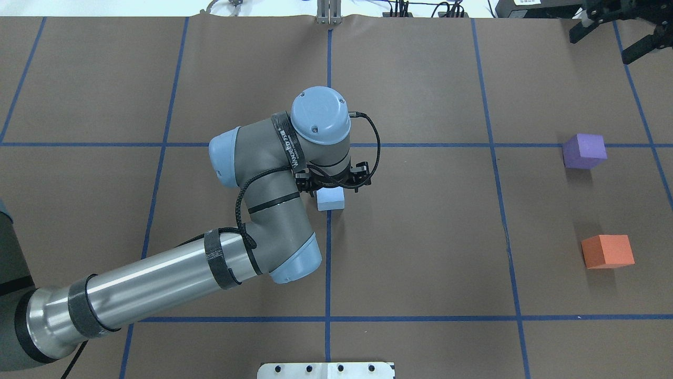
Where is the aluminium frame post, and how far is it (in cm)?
(328, 11), 99.2 cm
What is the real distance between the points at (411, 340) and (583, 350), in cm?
34.7
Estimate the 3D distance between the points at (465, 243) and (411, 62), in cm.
49.8
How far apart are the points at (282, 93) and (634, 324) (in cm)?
94.1
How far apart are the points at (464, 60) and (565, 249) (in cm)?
53.9
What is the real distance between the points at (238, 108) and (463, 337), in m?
0.741
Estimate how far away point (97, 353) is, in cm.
72.8
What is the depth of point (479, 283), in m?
0.787
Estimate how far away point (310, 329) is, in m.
0.754
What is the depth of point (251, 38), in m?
1.018
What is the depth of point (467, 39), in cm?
102.3
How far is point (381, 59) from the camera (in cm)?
99.1
